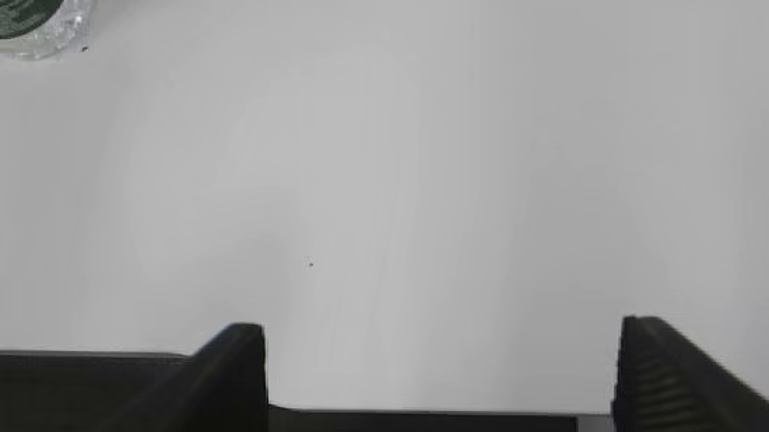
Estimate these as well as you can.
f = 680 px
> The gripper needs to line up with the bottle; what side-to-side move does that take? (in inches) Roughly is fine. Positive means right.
-8
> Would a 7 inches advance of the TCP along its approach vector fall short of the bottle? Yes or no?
Yes
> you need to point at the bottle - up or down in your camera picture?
up
